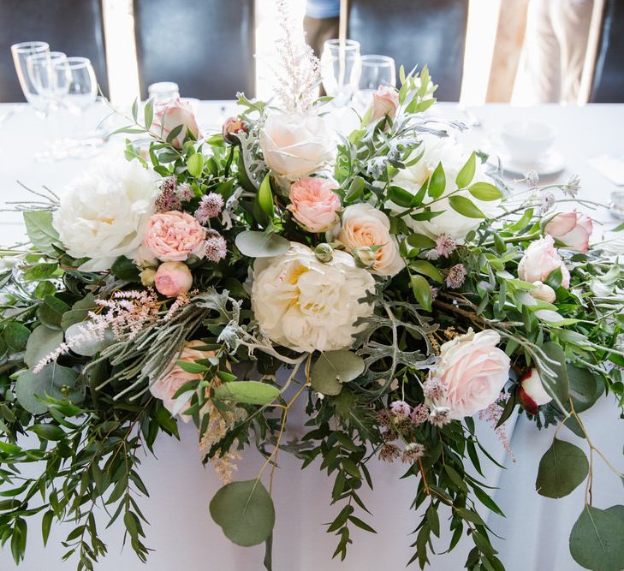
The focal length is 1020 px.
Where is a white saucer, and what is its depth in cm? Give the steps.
Position in the image: (539, 167)
Edges: (502, 165), (565, 164)
Apparent size = √((565 − 502)² + (165 − 164)²) = 63 px
Physical size ≈ 12.8 cm
Distance = focal length × physical size / apparent size = 1020 × 12.8 / 63 = 207.2 cm
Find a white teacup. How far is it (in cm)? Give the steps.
Position in the image: (526, 140)
Edges: (501, 137), (552, 142)
Apparent size = √((552 − 501)² + (142 − 137)²) = 51 px
Physical size ≈ 10.4 cm
Distance = focal length × physical size / apparent size = 1020 × 10.4 / 51 = 208.0 cm
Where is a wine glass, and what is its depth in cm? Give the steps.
Position in the image: (23, 72)
Edges: (25, 42), (38, 115)
Apparent size = √((38 − 25)² + (115 − 42)²) = 74 px
Physical size ≈ 15.6 cm
Distance = focal length × physical size / apparent size = 1020 × 15.6 / 74 = 215.0 cm
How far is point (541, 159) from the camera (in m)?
2.065
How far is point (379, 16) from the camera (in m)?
2.739
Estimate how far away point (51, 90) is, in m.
2.108
